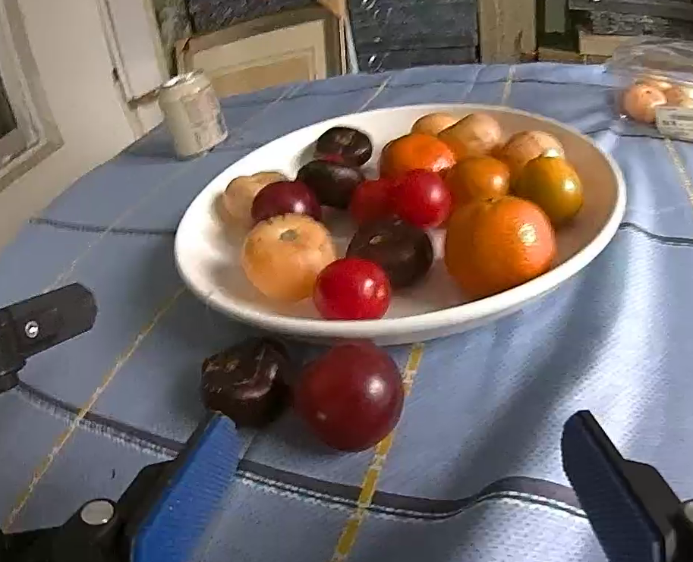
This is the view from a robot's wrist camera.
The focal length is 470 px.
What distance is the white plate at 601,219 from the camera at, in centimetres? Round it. ~20 cm
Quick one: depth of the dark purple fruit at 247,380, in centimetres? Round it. ~18 cm
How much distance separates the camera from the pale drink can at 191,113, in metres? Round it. ~0.48 m
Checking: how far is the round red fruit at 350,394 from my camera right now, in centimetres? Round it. ~15 cm
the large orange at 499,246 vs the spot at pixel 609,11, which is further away the spot at pixel 609,11
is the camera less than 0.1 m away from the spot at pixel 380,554 no
